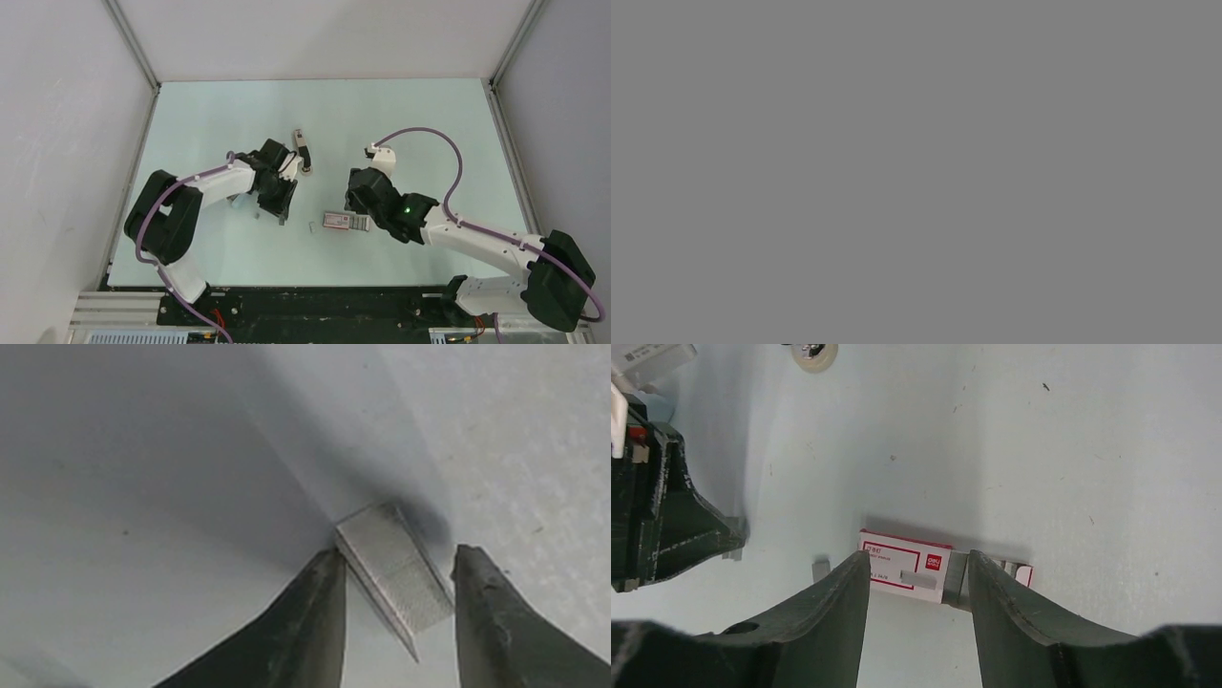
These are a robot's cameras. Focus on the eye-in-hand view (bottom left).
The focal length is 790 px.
Do you know how wide the small staple strip near <399, 583> is in cm?
approximately 1.2 cm
Along the viewing direction, how far away is the small staple strip near <399, 583> in cm?
approximately 14.3 cm
